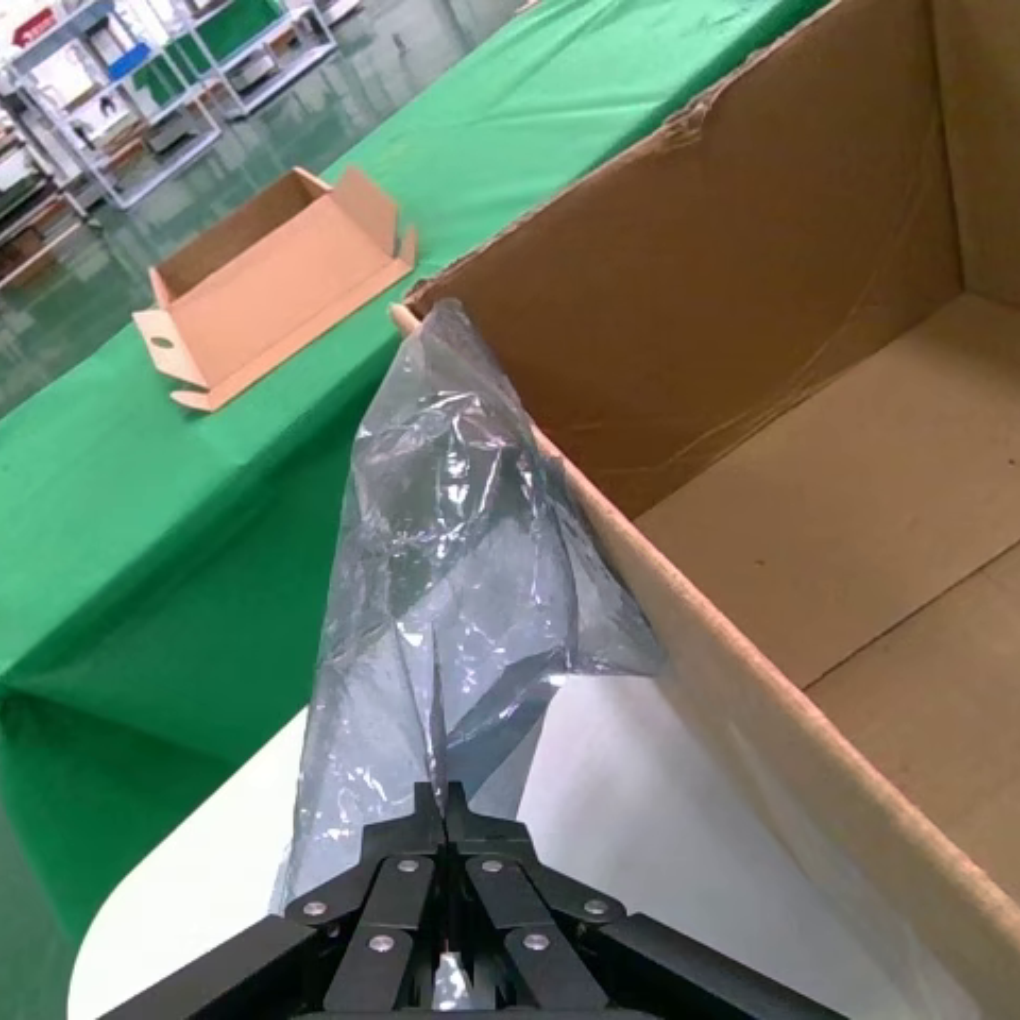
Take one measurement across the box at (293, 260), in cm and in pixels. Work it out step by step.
Physical size ~ 29.4 cm
Edge pixels: (154, 361), (385, 195)
Size in the image = sqrt((385 - 154)**2 + (361 - 195)**2) = 284 px
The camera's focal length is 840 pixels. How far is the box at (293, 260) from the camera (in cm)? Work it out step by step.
Depth = focal length * physical size / size in the image = 840 * 29.4 / 284 = 87.0 cm
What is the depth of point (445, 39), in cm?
546.3
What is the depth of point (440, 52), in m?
5.230
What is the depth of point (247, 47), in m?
6.360
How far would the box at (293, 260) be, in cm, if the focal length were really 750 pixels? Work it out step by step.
Depth = focal length * physical size / size in the image = 750 * 29.4 / 284 = 77.6 cm
